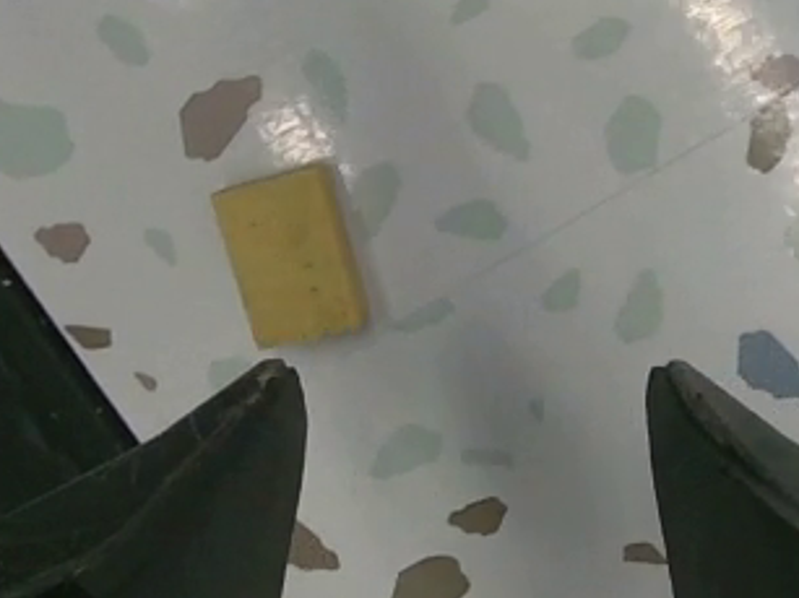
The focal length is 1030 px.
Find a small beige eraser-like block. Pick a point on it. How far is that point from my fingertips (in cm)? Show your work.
Where the fingertips would meet: at (471, 386), depth ≈ 14.9 cm
Small beige eraser-like block: at (279, 222), depth ≈ 19.6 cm
Forward = object depth - fingertip depth = 19.6 - 14.9 = 4.7 cm
Right of the fingertips ≈ -3.7 cm
Down from the fingertips ≈ -2.6 cm
Distance = √(forward² + right² + down²) = √(4.7² + (-3.7)² + (-2.6)²) = 6.5 cm
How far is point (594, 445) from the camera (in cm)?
21.8
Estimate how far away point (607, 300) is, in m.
0.211
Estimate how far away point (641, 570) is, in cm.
22.4
